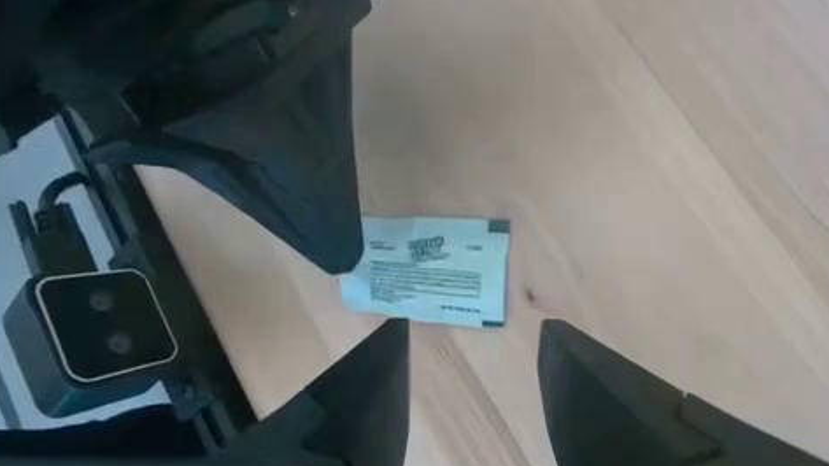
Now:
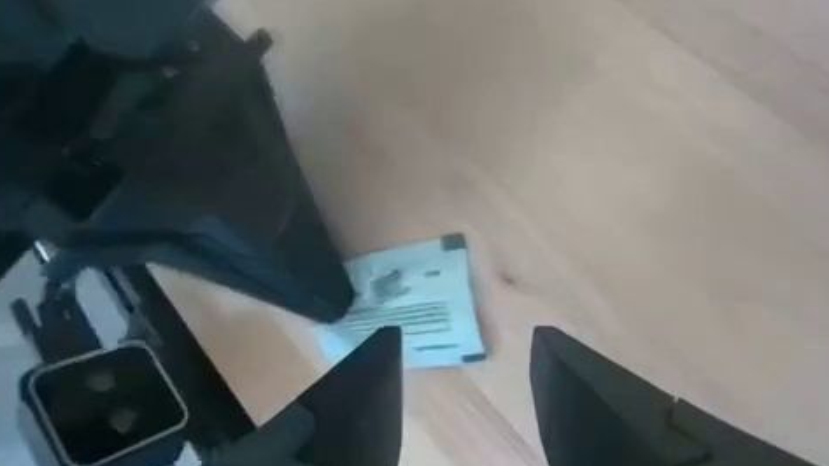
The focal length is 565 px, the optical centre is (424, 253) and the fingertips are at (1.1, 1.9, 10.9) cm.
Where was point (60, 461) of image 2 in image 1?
[63, 371]
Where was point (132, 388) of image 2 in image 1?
[127, 313]
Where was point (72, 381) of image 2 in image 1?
[75, 296]
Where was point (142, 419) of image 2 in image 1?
[136, 345]
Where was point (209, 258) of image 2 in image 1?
[251, 187]
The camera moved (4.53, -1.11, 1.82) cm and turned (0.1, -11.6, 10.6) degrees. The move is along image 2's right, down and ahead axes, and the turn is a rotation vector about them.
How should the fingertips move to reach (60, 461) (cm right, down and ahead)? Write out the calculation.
Same point in image 1: (63, 371)
Lens distortion: small
Corrected for the turn = (63, 371) rotated by (-0.1, 11.6, -10.6) degrees = (231, 409)
Disparity in x = 231 - 60 = 171 px
Pixels from centre = 231 - 424 = -193 px
Depth = (focal length × move right - pixels from centre × move ahead) / disparity = (565 × 4.53 - (-193) × 1.82) / 171 = (2559.45 - (-351.26)) / 171 = 2910.71 / 171 = 17.0 cm
Right of the camera ≈ -11.1 cm
Down from the camera ≈ 6.3 cm
Offset = (right, down, depth) - fingertips = (-11.1, 6.3, 17.0) - (1.1, 1.9, 10.9) = (-12.2, 4.4, 6.1) cm
Between the fingers? no
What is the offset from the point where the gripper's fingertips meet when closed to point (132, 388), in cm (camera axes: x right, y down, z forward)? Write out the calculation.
Same point in image 1: (127, 313)
Lens distortion: small
Corrected for the turn = (127, 313) rotated by (-0.1, 11.6, -10.6) degrees = (274, 349)
Disparity in x = 274 - 132 = 142 px
Pixels from centre = 274 - 424 = -150 px
Depth = (focal length × move right - pixels from centre × move ahead) / disparity = (565 × 4.53 - (-150) × 1.82) / 142 = (2559.45 - (-273)) / 142 = 2832.45 / 142 = 19.9 cm
Right of the camera = (x - centre x) × depth / focal length = (132 - 424) × 19.9 / 565 = -10.3 cm
Down from the camera = (y - centre y) × depth / focal length = (388 - 253) × 19.9 / 565 = 4.8 cm
Offset = (right, down, depth) - fingertips = (-10.3, 4.8, 19.9) - (1.1, 1.9, 10.9) = (-11.4, 2.9, 9.0) cm
Between the fingers? no
